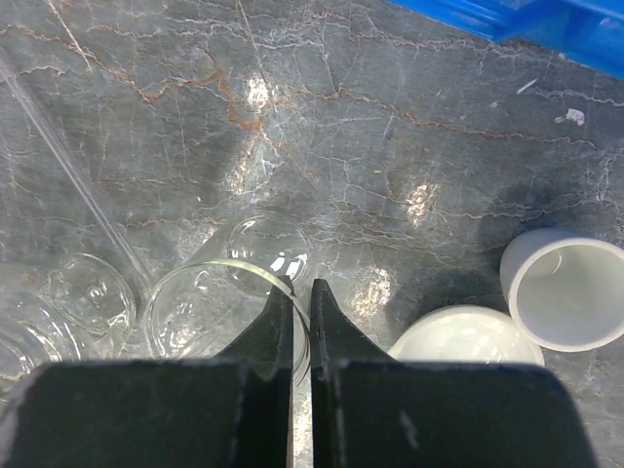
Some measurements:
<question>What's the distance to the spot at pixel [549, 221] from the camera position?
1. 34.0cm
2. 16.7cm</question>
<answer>2. 16.7cm</answer>
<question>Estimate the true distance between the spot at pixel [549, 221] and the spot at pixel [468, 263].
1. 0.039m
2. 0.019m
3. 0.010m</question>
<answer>1. 0.039m</answer>
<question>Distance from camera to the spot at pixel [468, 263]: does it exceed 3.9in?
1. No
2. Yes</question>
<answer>2. Yes</answer>
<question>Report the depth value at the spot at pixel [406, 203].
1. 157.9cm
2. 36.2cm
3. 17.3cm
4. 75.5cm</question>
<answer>3. 17.3cm</answer>
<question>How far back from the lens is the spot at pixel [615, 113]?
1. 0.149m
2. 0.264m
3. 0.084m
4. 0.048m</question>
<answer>1. 0.149m</answer>
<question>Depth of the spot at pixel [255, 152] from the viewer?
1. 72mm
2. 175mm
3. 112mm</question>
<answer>2. 175mm</answer>
